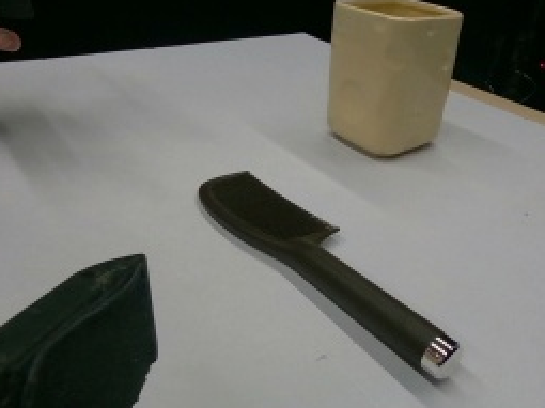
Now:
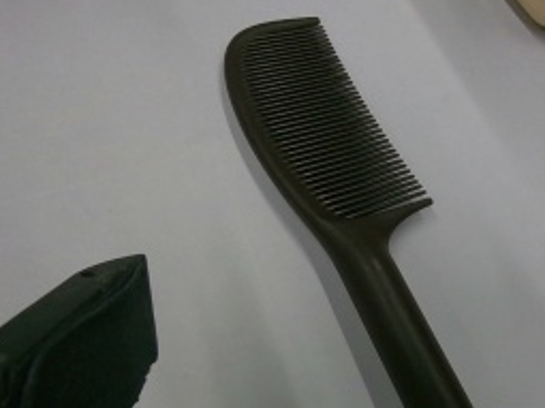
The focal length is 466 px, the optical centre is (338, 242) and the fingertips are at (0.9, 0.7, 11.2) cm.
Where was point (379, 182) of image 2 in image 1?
[305, 223]
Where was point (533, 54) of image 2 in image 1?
[377, 167]
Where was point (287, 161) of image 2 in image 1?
[247, 222]
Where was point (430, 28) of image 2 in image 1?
[314, 165]
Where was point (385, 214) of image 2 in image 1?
[314, 234]
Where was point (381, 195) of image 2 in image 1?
[307, 227]
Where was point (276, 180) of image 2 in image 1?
[245, 236]
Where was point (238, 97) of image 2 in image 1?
[211, 206]
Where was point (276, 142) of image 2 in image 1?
[238, 216]
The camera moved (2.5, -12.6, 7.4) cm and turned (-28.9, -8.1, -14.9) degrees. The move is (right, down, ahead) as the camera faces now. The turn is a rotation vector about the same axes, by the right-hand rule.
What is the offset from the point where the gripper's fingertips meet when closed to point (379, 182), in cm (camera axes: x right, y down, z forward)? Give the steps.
Match in image 1: (305, 223)
Lens distortion: small
With the camera's turn undone = (305, 223) rotated by (28.9, 8.1, 14.9) degrees = (414, -38)
Shift in y = -38 - 182 = -220 px
Pixels from centre = -38 - 242 = -280 px
Depth = (focal length * move down - pixels from centre * move ahead) / shift = (466 * (-12.6) - (-280) * 7.4) / (-220) = (-5871.6 - (-2072)) / (-220) = -3799.6 / (-220) = 17.3 cm
Right of the camera = (x - centre x) * depth / focal length = (379 - 338) * 17.3 / 466 = 1.5 cm
Down from the camera = (y - centre y) * depth / focal length = (182 - 242) * 17.3 / 466 = -2.2 cm
Offset = (right, down, depth) - fingertips = (1.5, -2.2, 17.3) - (0.9, 0.7, 11.2) = (0.6, -2.9, 6.1) cm
Would closing now pinch that exact spot? no
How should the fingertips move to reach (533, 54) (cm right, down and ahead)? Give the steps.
Match in image 1: (377, 167)
Lens distortion: small
With the camera's turn undone = (377, 167) rotated by (28.9, 8.1, 14.9) degrees = (524, -98)
Shift in y = -98 - 54 = -152 px
Pixels from centre = -98 - 242 = -340 px
Depth = (focal length * move down - pixels from centre * move ahead) / shift = (466 * (-12.6) - (-340) * 7.4) / (-152) = (-5871.6 - (-2516)) / (-152) = -3355.6 / (-152) = 22.1 cm
Right of the camera = (x - centre x) * depth / focal length = (533 - 338) * 22.1 / 466 = 9.2 cm
Down from the camera = (y - centre y) * depth / focal length = (54 - 242) * 22.1 / 466 = -8.9 cm
Offset = (right, down, depth) - fingertips = (9.2, -8.9, 22.1) - (0.9, 0.7, 11.2) = (8.3, -9.6, 10.9) cm
Would closing now pinch that exact spot? no
